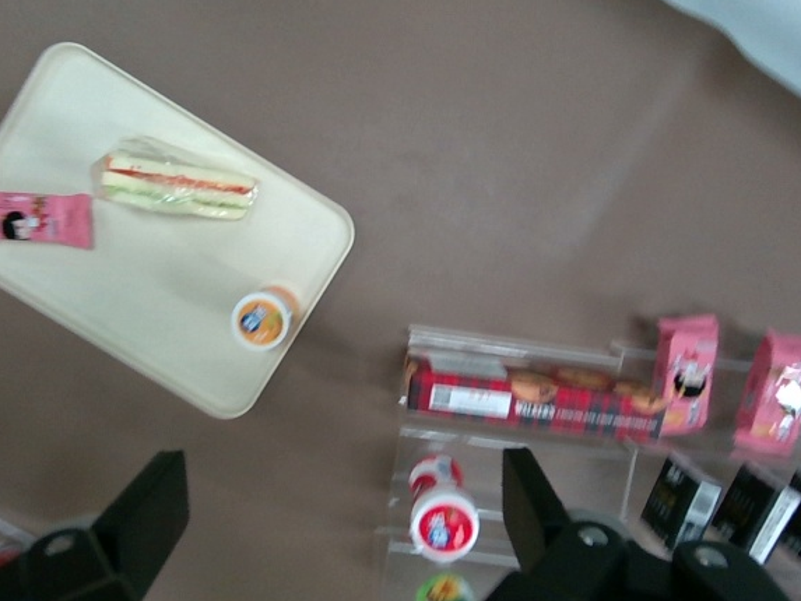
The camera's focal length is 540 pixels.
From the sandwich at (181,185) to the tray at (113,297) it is 15.4 centimeters.
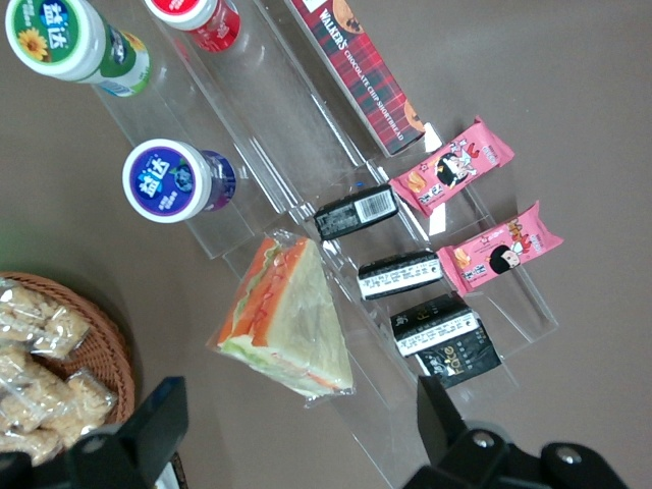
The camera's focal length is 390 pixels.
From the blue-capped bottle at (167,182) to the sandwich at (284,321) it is 11.8 centimeters.
